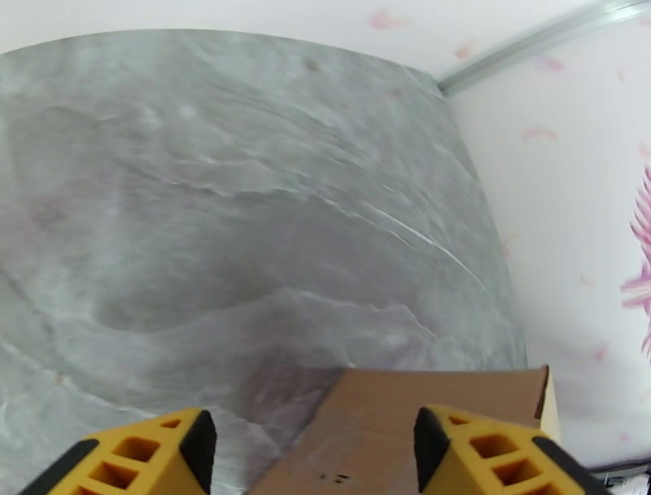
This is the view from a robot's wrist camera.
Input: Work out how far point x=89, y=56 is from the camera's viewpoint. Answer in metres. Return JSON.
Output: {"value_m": 0.178}
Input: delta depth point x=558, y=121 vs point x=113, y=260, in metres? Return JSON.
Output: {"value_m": 0.300}
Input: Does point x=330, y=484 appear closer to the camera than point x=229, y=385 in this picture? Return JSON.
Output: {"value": true}
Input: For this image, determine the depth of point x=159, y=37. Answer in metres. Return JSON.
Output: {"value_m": 0.220}
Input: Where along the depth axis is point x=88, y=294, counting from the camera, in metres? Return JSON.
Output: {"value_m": 0.163}
